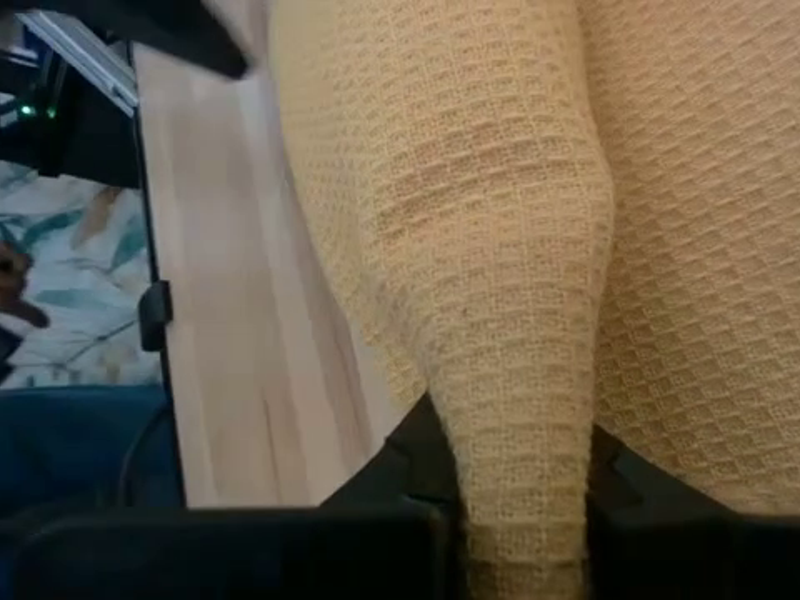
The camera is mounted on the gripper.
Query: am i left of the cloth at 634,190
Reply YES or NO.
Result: YES
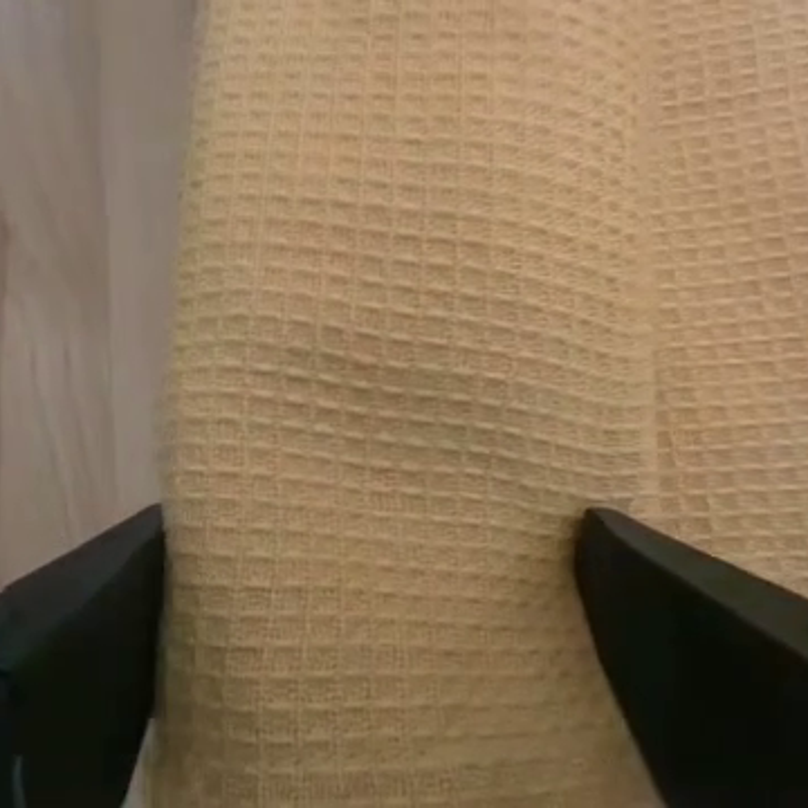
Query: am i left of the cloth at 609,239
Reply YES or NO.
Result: YES
